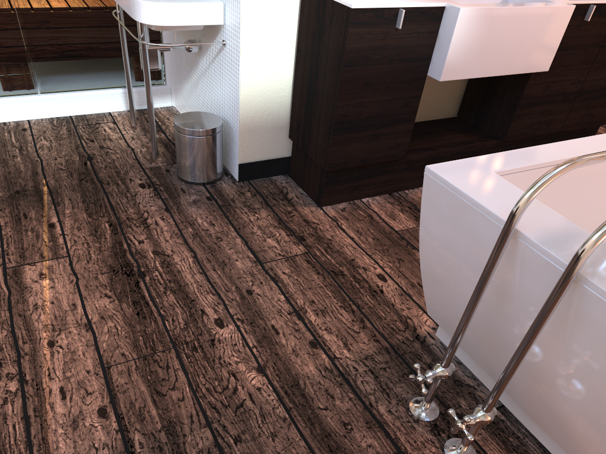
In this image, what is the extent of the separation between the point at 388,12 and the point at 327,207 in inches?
33.5

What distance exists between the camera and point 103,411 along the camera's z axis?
1433mm

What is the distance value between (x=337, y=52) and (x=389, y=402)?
125 centimetres

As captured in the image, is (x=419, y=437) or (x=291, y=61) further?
(x=291, y=61)

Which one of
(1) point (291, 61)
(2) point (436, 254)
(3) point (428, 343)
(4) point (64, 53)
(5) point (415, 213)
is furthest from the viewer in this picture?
(4) point (64, 53)

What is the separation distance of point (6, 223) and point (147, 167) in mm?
688

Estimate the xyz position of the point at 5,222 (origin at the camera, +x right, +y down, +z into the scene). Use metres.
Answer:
(-1.17, -0.10, 2.07)

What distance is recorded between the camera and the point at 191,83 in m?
2.77

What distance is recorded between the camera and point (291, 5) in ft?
6.87

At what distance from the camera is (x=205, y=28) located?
2.39 m

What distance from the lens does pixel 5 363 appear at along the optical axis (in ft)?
5.00

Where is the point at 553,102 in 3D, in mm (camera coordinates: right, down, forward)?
(1251, -728, 2623)

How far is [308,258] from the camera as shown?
80.9 inches

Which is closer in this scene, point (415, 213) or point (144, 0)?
point (144, 0)

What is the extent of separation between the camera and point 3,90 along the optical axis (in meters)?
2.73

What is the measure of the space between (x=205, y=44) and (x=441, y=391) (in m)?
1.63

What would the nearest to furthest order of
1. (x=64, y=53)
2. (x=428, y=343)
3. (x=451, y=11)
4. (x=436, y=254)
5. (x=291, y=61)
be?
(x=436, y=254) → (x=428, y=343) → (x=451, y=11) → (x=291, y=61) → (x=64, y=53)

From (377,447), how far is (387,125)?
132 cm

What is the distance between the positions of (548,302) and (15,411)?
1348 millimetres

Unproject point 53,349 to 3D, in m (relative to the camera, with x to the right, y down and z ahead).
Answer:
(-0.75, 0.31, 1.58)

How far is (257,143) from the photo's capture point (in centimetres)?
241

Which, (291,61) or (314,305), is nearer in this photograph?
(314,305)

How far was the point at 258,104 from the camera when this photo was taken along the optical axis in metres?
2.29
